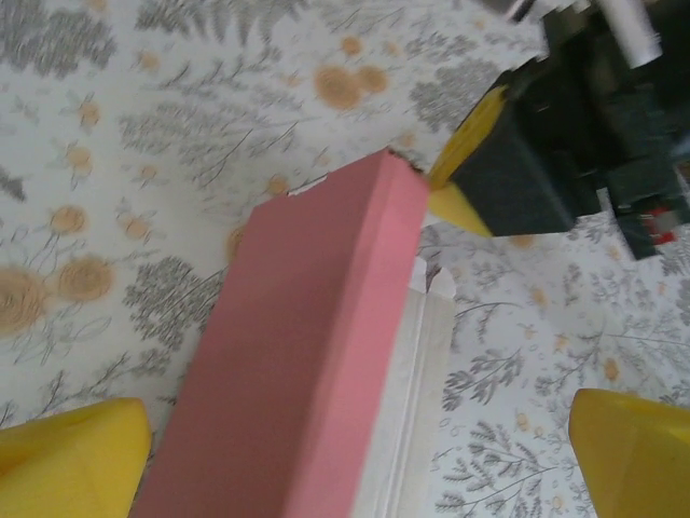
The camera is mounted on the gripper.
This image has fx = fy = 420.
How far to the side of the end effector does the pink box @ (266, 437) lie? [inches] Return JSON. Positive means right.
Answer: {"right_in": -1.3}
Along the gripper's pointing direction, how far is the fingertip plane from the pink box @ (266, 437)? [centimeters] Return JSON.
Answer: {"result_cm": 4.5}
